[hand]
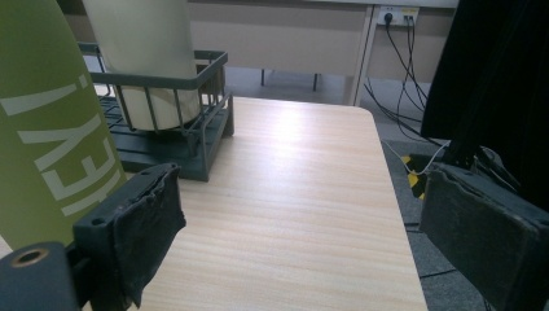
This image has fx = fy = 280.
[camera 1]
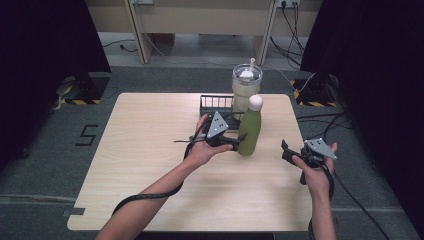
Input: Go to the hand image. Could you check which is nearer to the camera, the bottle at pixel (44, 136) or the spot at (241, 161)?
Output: bottle at pixel (44, 136)
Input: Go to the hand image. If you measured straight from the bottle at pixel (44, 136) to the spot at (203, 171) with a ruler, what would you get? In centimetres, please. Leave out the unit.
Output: 15.2
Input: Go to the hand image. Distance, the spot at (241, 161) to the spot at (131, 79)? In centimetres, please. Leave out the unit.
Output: 13.6
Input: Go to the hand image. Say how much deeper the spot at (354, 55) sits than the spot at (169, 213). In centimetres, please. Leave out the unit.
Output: 139.3
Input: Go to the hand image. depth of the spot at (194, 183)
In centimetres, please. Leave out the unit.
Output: 28.1
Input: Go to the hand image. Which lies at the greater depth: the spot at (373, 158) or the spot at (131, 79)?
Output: spot at (373, 158)
